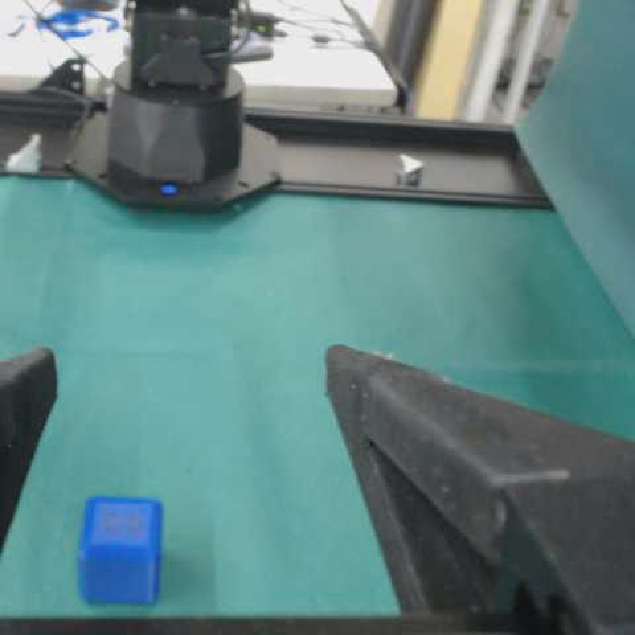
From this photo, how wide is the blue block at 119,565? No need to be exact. 4 cm
